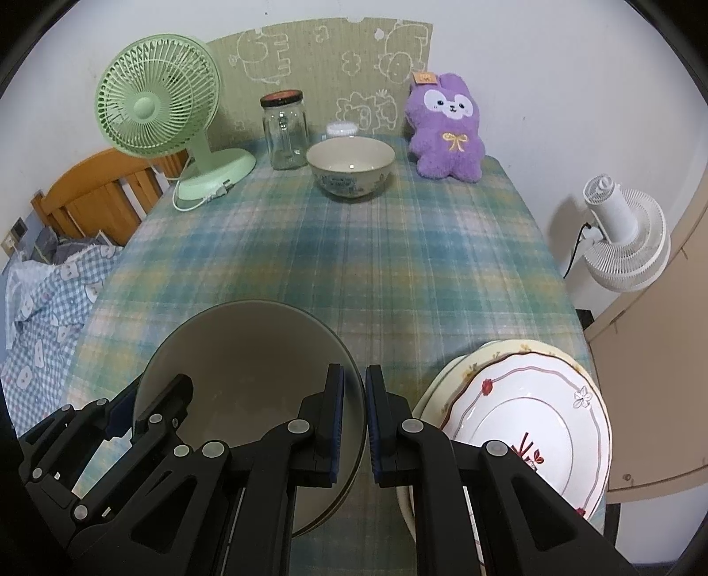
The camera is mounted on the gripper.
Is the spot at pixel 190,108 farther from the camera than the spot at pixel 406,424, or is it the other way around? Answer: The spot at pixel 190,108.
Which is closest to the camera between the spot at pixel 413,463 and the spot at pixel 365,216? Answer: The spot at pixel 413,463.
Less than 8.8 centimeters from the camera: is that where the spot at pixel 571,382 is? Reply YES or NO. Answer: NO.
Checking: how far is the spot at pixel 350,156 from my camera right now (cm)? Roughly is fine. Answer: 38 centimeters.
How much distance separates the camera from the spot at pixel 471,259 (cm)? Roughly is fine. Answer: 32 centimeters.
